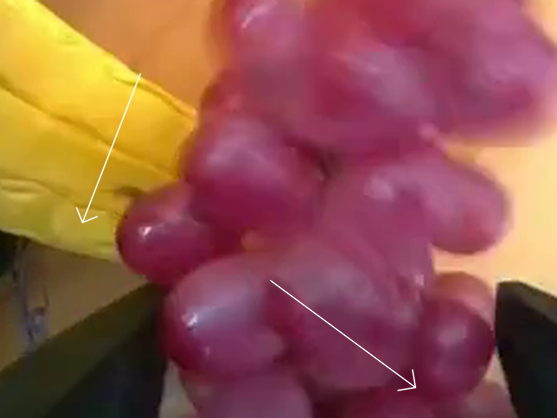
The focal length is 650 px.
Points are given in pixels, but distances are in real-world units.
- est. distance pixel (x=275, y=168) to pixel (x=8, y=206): 1.9 inches
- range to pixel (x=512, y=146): 7.1 inches
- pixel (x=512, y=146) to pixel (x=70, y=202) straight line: 4.8 inches
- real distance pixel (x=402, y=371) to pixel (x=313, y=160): 1.4 inches
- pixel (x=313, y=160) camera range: 3.8 inches
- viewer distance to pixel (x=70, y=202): 4.5 inches
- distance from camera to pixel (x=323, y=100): 3.7 inches
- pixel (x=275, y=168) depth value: 3.7 inches
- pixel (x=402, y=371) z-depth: 3.9 inches
